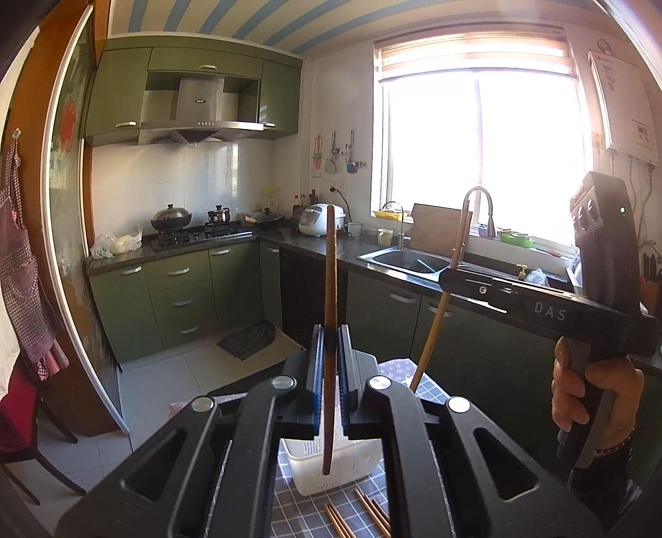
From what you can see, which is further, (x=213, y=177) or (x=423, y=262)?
(x=213, y=177)

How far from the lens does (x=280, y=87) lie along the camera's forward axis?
171.2 centimetres

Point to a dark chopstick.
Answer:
[330, 290]

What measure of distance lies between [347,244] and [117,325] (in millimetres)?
1612

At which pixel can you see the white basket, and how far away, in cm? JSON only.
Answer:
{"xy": [356, 464], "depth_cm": 28.1}

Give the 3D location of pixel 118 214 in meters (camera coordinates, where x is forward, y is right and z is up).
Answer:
(1.427, -1.628, 0.436)

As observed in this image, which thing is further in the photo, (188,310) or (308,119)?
(308,119)

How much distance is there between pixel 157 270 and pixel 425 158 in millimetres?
1857

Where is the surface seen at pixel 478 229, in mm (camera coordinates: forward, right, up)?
(1212, 818, 225)

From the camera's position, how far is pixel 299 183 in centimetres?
208.5

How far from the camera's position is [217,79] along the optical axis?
4.601 ft

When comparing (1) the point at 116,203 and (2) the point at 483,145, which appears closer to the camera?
(2) the point at 483,145

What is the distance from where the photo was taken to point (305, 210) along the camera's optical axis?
1761mm

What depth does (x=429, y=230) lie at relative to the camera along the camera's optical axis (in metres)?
1.399

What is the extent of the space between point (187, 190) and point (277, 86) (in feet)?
3.771

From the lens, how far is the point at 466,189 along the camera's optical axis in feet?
4.263

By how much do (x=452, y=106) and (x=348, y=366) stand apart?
5.623 feet

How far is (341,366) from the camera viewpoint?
90 mm

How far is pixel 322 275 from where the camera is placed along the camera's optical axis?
138.1 centimetres
